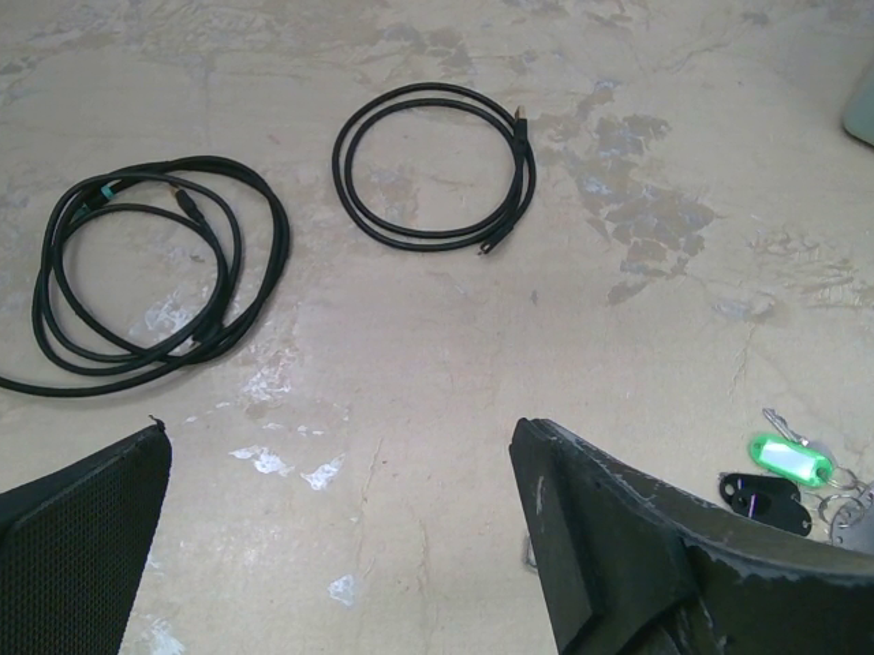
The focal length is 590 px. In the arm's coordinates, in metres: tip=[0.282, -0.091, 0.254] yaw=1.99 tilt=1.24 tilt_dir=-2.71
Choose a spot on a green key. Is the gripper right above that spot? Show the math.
Green key: pixel (780, 456)
Spot straight below the gripper: (375, 517)
Offset right in the image ≈ 0.261 m
Offset up in the image ≈ 0.037 m
Image right, in the arm's axes = (cos(yaw), sin(yaw)) = (cos(1.99), sin(1.99)) = (-0.407, 0.913)
Image up, in the arm's axes = (-sin(yaw), cos(yaw)) = (-0.913, -0.407)
Move = offset right × image right + offset up × image up = 0.261 × (-0.407, 0.913) + 0.037 × (-0.913, -0.407) = (-0.140, 0.223) m
Goal = tip + move = (0.282, -0.091) + (-0.140, 0.223) = (0.142, 0.132) m
Length of the move = √((-0.140)² + 0.223²) = 0.263 m
Lined up (within 0.02 m)? 0.263 ≥ 0.02, so no
